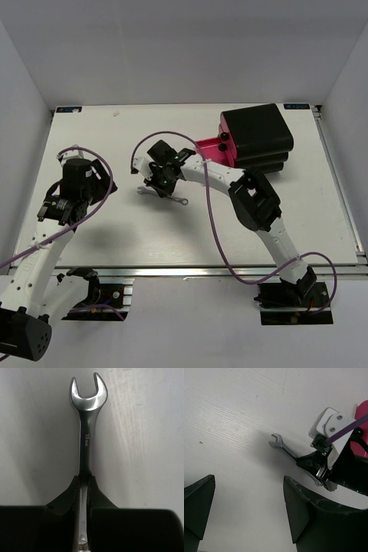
In the approach direction, what's the distance between the fingertips and the wrench at (281, 446)?
a) 289 mm
b) 94 mm
c) 164 mm
d) 53 mm
c

Relative to the gripper, how far over to the left or right is the wrench at (281, 446)?
a) right: 68 mm
b) left: 68 mm
a

